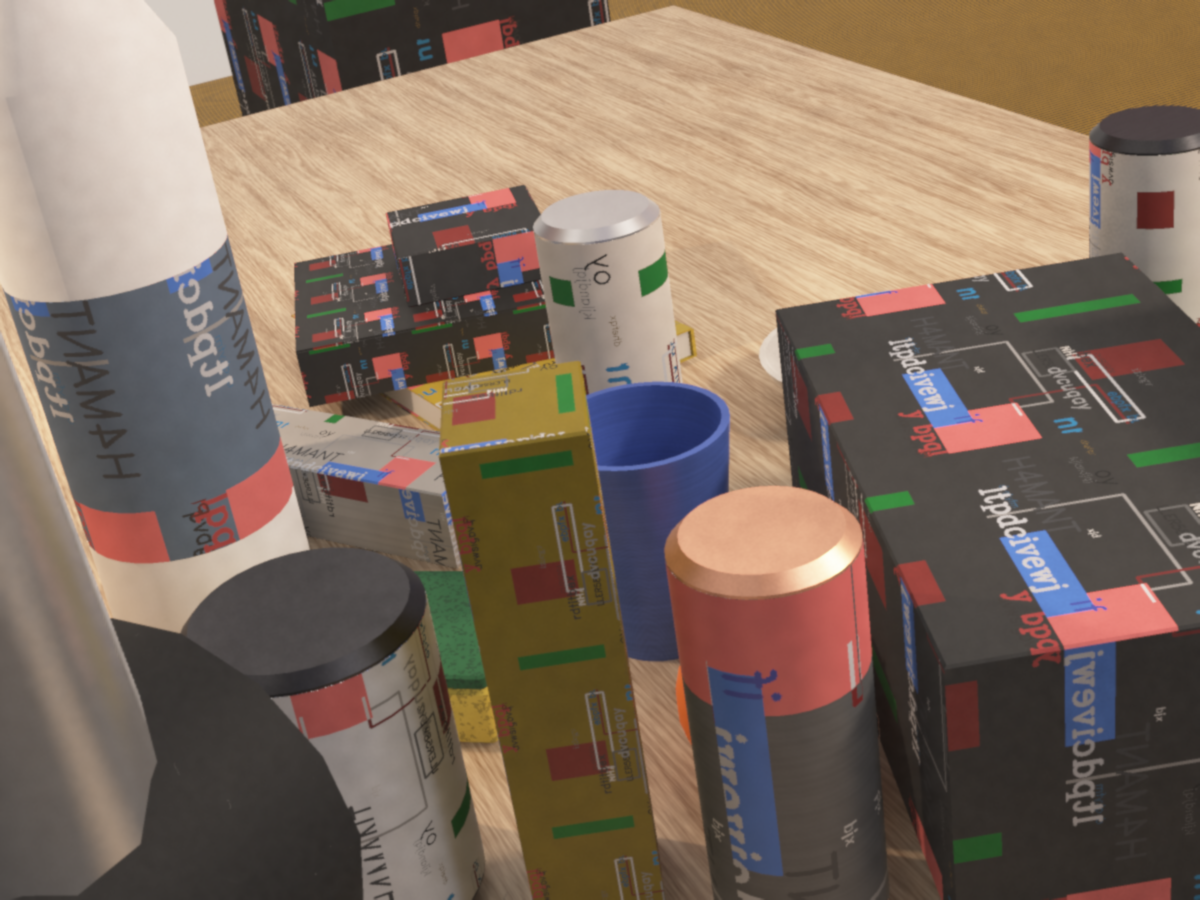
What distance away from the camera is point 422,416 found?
83.3 cm

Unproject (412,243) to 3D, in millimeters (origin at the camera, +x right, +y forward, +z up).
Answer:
(-96, 844, 106)

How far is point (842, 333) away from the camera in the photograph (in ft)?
2.03

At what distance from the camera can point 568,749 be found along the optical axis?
0.46 metres

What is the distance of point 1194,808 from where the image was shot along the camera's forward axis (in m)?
0.46

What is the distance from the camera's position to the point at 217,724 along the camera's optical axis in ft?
1.15

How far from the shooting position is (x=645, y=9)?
4.96 metres

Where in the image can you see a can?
(780, 695)

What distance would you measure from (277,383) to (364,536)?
206 mm

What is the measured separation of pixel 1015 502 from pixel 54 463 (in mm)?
540

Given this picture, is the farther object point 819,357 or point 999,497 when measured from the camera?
point 819,357

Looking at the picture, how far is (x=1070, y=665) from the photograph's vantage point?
1.423 feet

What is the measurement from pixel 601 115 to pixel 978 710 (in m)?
0.89

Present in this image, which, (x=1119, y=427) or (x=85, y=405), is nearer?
(x=1119, y=427)

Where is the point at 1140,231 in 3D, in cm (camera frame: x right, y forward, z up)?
(22.1, 67.3, 9.0)

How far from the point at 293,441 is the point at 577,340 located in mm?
152

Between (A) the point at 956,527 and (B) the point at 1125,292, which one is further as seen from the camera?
(B) the point at 1125,292

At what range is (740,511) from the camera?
0.45 m
